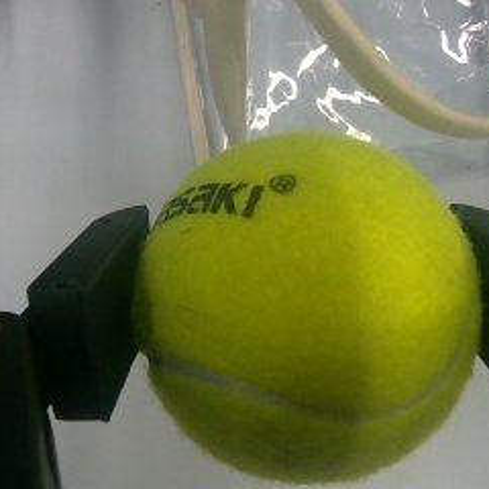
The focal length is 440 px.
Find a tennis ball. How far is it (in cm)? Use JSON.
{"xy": [306, 296], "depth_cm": 6.7}
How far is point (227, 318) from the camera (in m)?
0.07
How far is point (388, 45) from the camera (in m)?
0.30
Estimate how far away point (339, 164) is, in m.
0.08
